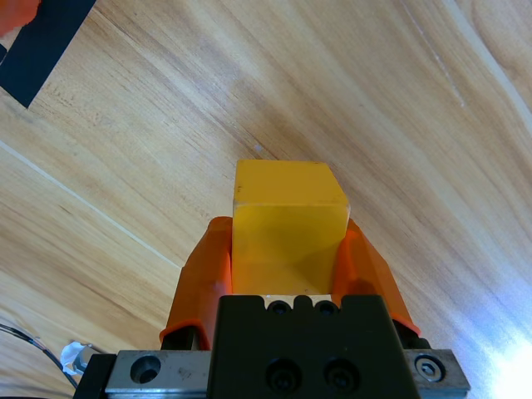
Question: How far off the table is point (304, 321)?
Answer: 12.6 centimetres

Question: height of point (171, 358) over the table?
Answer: 12.8 centimetres

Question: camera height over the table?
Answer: 18.0 centimetres

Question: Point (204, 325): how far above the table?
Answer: 11.6 centimetres

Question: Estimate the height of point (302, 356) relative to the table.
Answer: 13.5 centimetres

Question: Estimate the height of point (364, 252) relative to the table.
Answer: 8.7 centimetres

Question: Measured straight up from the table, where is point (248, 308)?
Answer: 12.2 centimetres

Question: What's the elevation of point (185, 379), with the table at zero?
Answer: 13.3 centimetres

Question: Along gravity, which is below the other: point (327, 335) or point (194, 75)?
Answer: Point (194, 75)

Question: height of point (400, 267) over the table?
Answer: 0.0 centimetres

